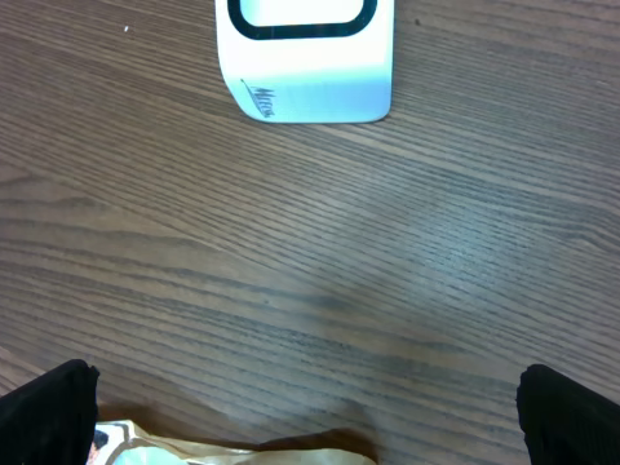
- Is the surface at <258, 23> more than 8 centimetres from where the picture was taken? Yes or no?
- yes
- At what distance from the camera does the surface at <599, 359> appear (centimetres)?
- 22 centimetres or so.
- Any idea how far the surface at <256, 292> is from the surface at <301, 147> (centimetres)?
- Best guess: 9 centimetres.
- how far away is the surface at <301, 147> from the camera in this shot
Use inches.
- Maybe 10 inches.
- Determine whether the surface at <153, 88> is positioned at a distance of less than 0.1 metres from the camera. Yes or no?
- no
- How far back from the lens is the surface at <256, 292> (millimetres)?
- Somewhere near 262 millimetres.
